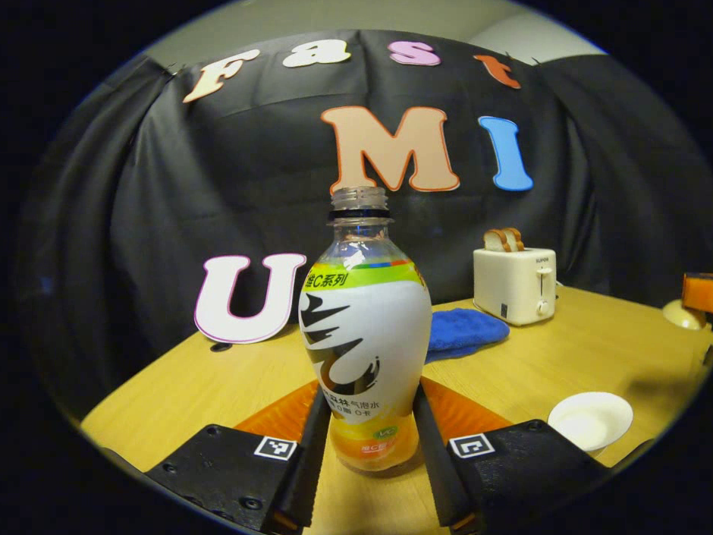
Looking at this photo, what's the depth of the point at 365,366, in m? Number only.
0.085
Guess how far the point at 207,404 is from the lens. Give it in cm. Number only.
23.4
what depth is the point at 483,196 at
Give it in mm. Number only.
616
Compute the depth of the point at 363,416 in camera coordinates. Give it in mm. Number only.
94
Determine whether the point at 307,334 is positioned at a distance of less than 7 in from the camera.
yes
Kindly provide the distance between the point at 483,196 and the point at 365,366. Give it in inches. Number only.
27.8
